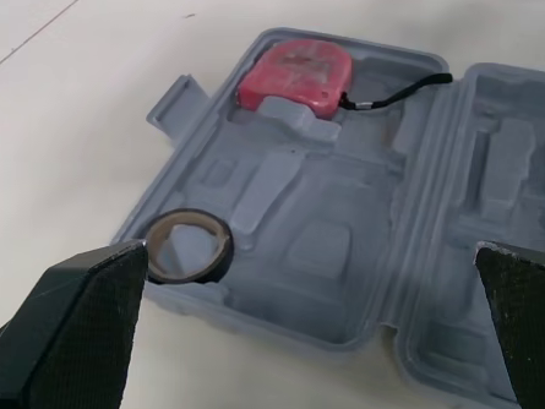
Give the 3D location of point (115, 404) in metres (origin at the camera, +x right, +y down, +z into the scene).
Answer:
(-0.027, 0.034, 0.081)

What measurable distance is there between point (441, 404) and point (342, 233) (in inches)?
3.30

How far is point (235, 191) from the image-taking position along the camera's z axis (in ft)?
0.808

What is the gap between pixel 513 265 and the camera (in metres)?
0.091

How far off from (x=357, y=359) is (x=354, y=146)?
0.117 m

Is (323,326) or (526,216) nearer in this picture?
(323,326)

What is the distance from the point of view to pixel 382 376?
7.45 inches

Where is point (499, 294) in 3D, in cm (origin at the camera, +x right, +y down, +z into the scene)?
(4.5, 1.8, 9.6)

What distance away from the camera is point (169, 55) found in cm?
34.2

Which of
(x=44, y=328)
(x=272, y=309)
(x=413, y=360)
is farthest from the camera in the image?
(x=272, y=309)

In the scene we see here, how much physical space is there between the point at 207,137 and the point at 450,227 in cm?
13.3

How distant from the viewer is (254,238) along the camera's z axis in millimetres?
227

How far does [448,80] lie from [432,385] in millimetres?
169

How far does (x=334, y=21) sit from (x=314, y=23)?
1.5 cm

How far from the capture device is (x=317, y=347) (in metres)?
0.184

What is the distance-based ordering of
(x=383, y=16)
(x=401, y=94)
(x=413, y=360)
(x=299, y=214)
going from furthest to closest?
1. (x=383, y=16)
2. (x=401, y=94)
3. (x=299, y=214)
4. (x=413, y=360)

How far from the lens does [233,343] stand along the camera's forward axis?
7.94 inches

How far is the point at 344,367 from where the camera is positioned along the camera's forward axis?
19.2 cm

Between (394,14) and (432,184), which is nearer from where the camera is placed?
(432,184)

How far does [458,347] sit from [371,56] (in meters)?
0.187

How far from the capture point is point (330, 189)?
0.245 meters

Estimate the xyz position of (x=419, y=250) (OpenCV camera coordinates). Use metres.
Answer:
(0.064, 0.020, 0.211)
